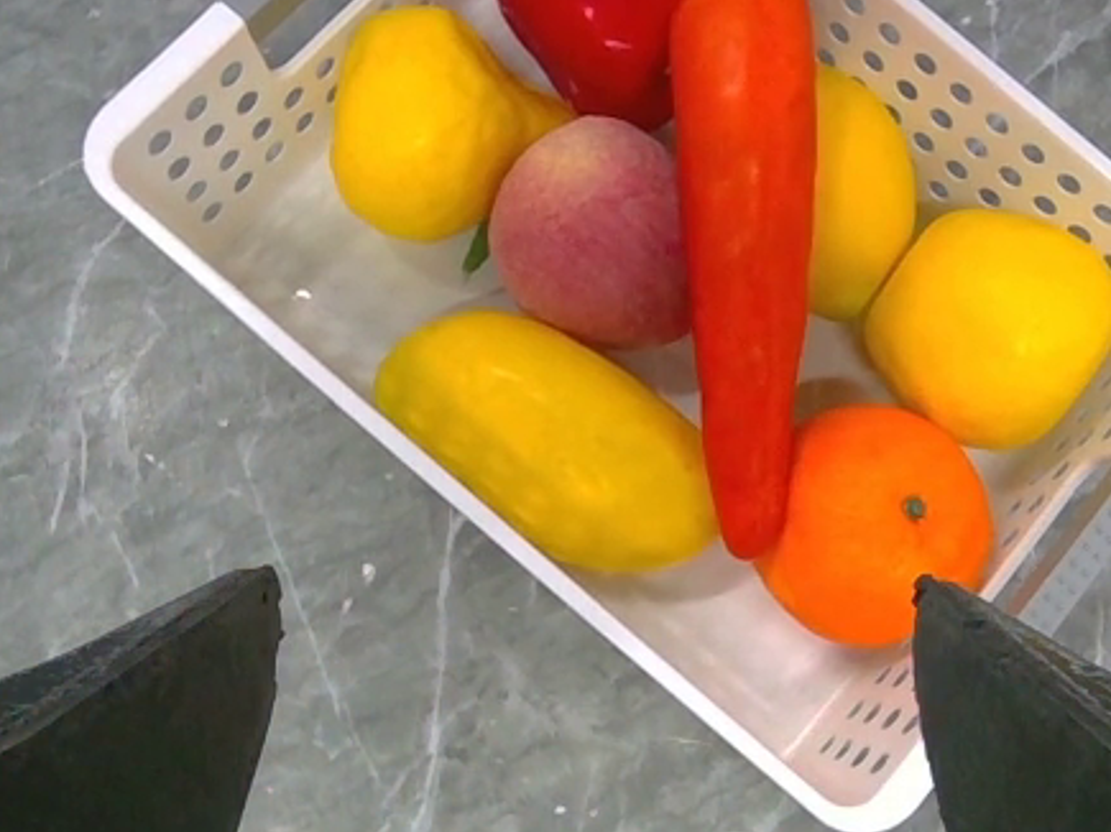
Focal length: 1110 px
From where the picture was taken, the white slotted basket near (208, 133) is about 33.6 cm away.
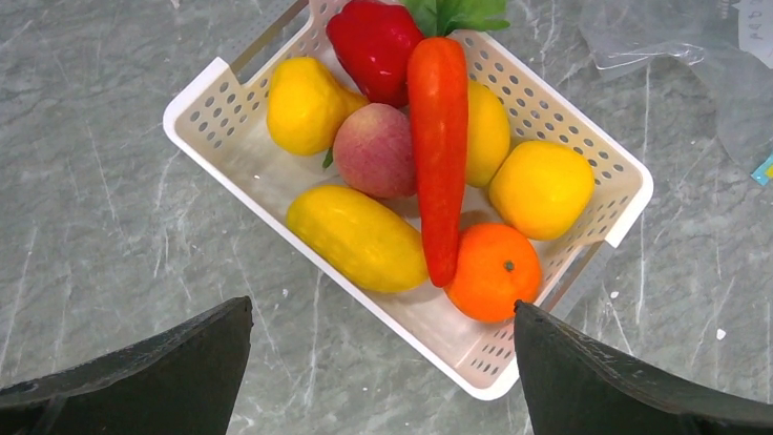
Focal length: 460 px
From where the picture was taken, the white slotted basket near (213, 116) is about 33.3 cm away.
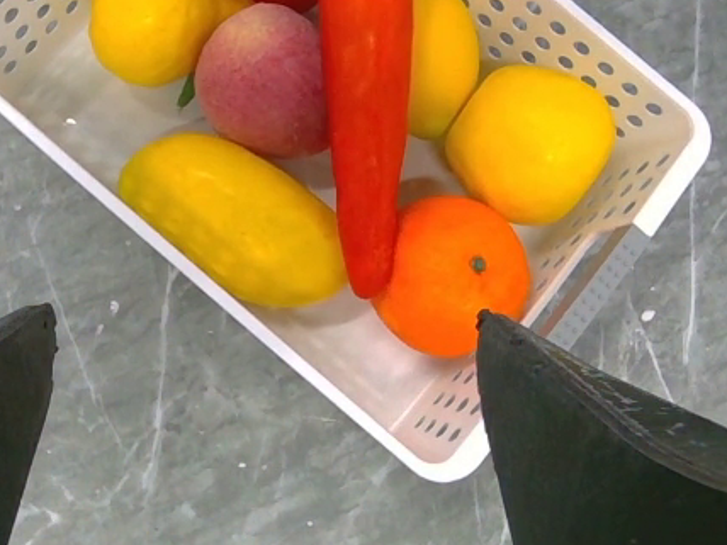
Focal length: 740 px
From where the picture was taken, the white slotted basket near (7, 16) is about 33.5 cm away.
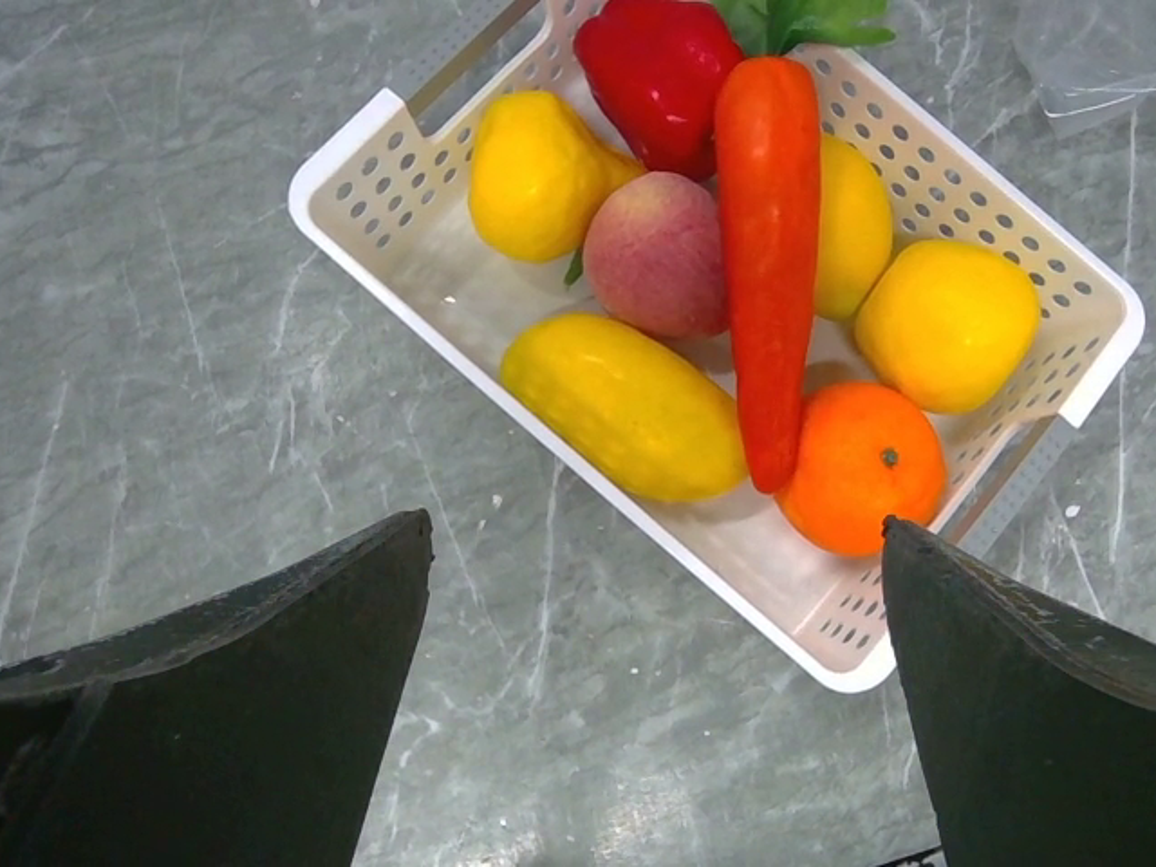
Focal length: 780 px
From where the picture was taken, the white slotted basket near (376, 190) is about 33.0 cm away.
